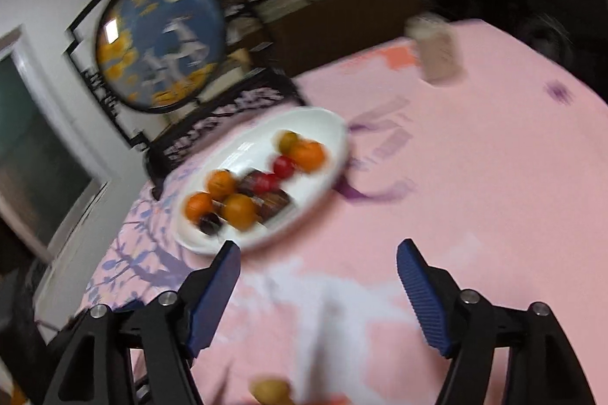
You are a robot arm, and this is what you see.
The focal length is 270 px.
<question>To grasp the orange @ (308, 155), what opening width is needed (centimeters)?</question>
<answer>Around 3.6 centimeters, I'd say.</answer>
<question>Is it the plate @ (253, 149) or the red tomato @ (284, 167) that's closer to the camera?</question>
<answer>The red tomato is closer to the camera.</answer>
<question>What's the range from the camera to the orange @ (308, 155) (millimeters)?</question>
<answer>Depth: 295 millimeters.</answer>
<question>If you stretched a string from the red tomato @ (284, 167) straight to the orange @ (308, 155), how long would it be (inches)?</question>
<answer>1.3 inches</answer>
